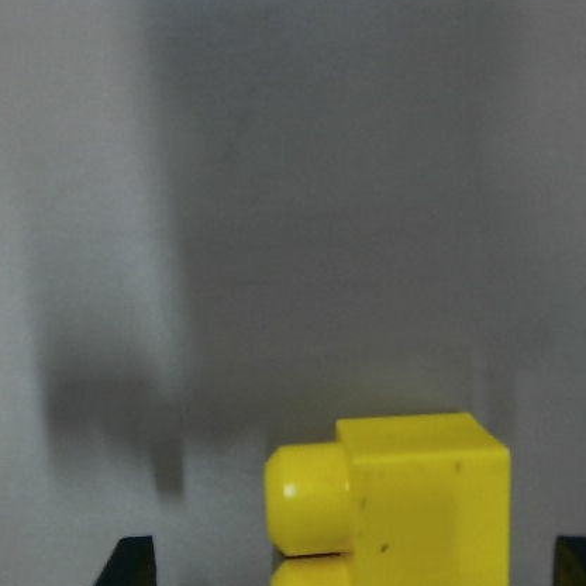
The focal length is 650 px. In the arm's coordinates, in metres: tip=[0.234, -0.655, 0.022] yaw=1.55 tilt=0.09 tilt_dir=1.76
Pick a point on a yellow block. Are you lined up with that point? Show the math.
Yellow block: at (417, 534)
Where the gripper would land: (358, 546)
Offset right in the picture ≈ 0.013 m
Offset up in the picture ≈ 0.006 m
Picture right, in the arm's axes = (cos(yaw), sin(yaw)) = (cos(1.55), sin(1.55)) = (0.021, 1.000)
Picture up, in the arm's axes = (-sin(yaw), cos(yaw)) = (-1.000, 0.021)
Move = offset right * picture right + offset up * picture up = 0.013 * (0.021, 1.000) + 0.006 * (-1.000, 0.021) = (-0.006, 0.013) m
New position = tip + move = (0.234, -0.655) + (-0.006, 0.013) = (0.228, -0.642) m
Length of the move = sqrt((-0.006)^2 + 0.013^2) = 0.014 m
Lined up (within 0.02 m)? 0.014 < 0.02, so yes
